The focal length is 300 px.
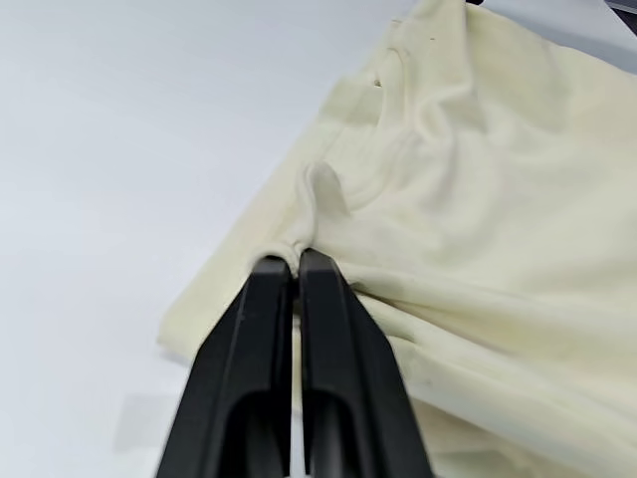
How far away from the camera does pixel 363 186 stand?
0.558 ft

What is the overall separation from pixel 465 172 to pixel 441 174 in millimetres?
18

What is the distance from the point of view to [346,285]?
7.4 centimetres

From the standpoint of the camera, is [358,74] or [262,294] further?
[358,74]

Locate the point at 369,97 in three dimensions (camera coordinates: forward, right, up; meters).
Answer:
(0.213, 0.036, 0.110)

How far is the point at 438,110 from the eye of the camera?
0.661 feet

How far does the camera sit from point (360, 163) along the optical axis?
0.608 ft

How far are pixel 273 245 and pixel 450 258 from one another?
0.085m

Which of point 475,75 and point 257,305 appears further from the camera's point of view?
point 475,75

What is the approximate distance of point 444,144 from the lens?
190 millimetres

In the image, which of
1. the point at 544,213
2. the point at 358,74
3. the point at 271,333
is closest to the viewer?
the point at 271,333

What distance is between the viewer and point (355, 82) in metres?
0.224

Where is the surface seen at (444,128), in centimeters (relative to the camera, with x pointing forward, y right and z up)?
(19.6, 8.2, 8.1)

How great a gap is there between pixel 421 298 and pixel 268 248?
58 millimetres

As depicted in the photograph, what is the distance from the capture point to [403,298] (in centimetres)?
10.8

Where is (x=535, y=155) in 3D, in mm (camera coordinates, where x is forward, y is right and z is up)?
(200, 144, 64)

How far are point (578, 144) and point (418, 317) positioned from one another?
200 mm

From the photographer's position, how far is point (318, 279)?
7.3cm

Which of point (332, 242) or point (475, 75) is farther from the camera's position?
point (475, 75)

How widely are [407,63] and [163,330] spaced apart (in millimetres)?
239

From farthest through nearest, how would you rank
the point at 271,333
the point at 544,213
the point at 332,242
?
the point at 544,213 > the point at 332,242 > the point at 271,333

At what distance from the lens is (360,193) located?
0.166m
